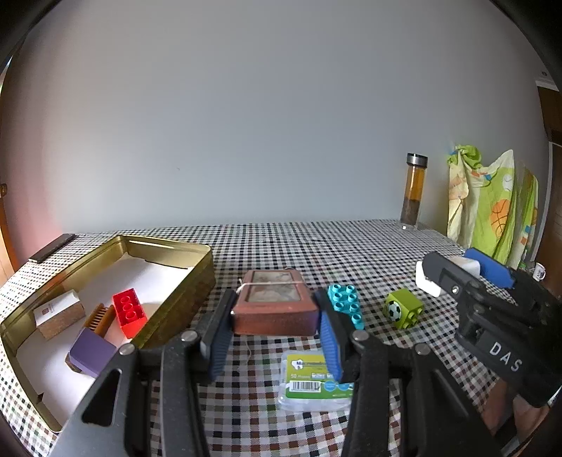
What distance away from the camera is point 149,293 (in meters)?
0.243

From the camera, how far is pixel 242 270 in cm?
32.0

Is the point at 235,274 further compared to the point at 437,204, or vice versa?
the point at 437,204

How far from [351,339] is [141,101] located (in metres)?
0.572

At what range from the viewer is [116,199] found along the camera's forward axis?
43.2cm

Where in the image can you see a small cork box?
(59, 313)

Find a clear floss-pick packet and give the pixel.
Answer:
(312, 384)

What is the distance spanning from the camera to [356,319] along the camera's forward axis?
0.565ft

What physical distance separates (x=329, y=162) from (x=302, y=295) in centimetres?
45.4

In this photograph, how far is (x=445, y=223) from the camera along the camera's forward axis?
63.5 centimetres

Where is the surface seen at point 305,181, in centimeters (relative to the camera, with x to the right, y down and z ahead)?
(7.3, -14.1, 49.9)

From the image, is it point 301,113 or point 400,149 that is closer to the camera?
point 301,113

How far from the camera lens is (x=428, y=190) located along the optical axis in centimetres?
56.8

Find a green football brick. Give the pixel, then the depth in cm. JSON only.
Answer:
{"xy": [403, 310], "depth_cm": 19.9}

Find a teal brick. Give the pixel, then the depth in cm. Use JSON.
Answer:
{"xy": [345, 303], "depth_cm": 19.9}

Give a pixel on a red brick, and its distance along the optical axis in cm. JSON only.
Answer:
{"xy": [128, 311], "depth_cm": 18.0}

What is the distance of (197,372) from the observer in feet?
0.203

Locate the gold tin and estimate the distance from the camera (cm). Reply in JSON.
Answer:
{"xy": [190, 274], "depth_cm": 21.3}

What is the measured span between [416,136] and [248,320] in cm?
68.8

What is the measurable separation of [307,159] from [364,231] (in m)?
0.219

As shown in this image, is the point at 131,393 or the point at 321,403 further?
the point at 321,403

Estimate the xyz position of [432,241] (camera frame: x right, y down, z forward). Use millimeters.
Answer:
(416, 4, 455)

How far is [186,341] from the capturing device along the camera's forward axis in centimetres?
7.0
